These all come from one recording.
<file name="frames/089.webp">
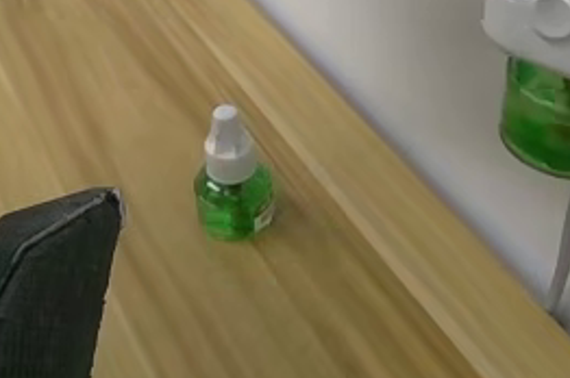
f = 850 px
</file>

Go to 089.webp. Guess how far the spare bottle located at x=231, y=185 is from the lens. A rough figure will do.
about 446 mm

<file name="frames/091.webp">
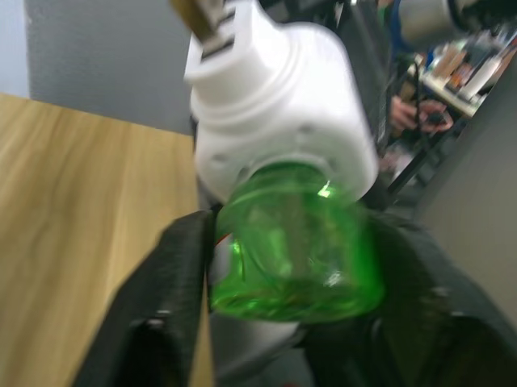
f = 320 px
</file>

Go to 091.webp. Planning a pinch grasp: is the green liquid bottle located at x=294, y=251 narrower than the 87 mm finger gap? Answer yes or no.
yes

